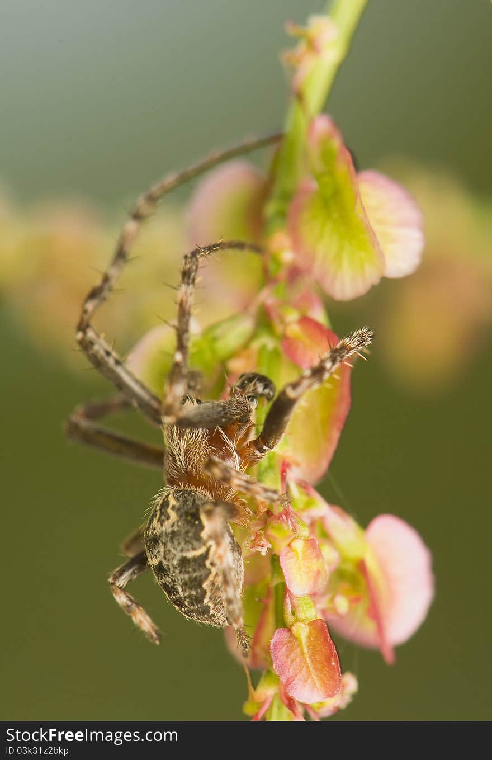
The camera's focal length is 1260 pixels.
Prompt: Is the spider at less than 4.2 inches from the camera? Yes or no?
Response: yes

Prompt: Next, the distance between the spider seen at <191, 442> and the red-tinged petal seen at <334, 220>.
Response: 0.4 inches

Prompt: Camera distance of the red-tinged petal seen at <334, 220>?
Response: 1.6 inches

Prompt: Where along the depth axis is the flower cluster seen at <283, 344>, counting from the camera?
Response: 1.6 inches

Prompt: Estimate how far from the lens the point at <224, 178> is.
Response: 1.9 inches

